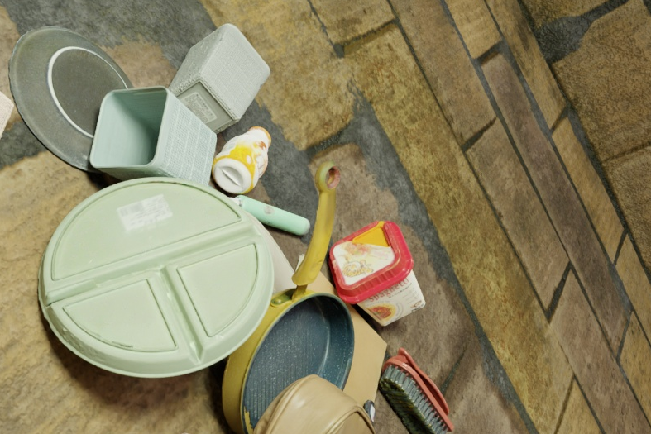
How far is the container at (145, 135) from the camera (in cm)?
83.8
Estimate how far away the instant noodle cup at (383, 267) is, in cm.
111.8
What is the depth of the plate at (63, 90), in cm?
84.4
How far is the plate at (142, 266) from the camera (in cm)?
73.8
